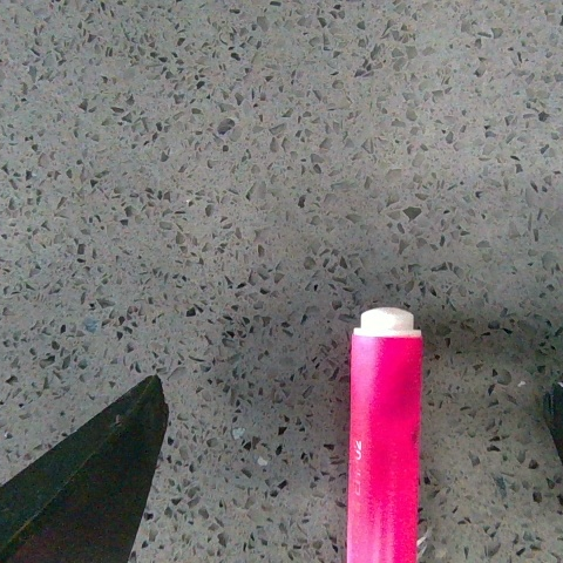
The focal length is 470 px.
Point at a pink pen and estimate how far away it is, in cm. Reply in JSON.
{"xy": [386, 470], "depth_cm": 9.5}
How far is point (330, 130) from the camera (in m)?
0.115
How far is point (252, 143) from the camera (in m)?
0.117
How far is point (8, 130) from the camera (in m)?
0.127
